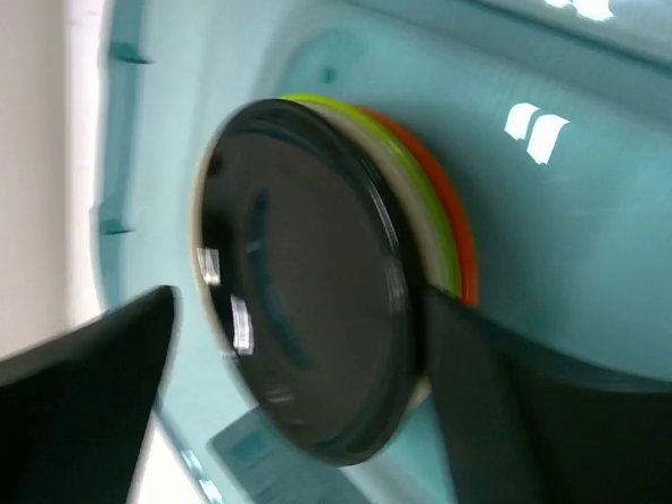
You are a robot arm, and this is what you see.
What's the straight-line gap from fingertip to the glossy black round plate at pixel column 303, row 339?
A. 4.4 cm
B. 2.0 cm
A.
